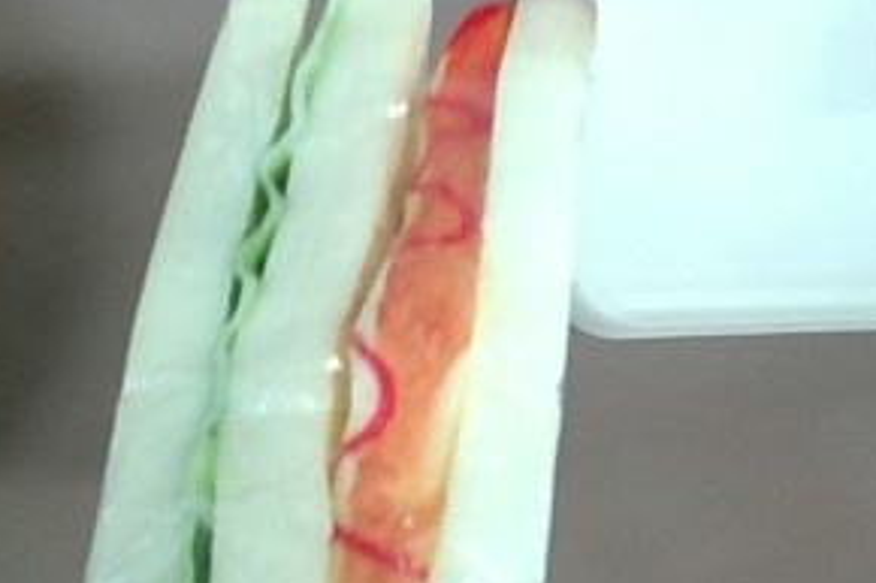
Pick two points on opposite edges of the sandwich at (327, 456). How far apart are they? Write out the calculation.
Actual size ≈ 4.6 cm
Edges: (112, 431), (550, 482)
Apparent size = sqrt((550 - 112)^2 + (482 - 431)^2) = 441 px
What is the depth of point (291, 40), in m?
0.160
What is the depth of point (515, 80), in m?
0.145
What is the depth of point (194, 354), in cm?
12.6
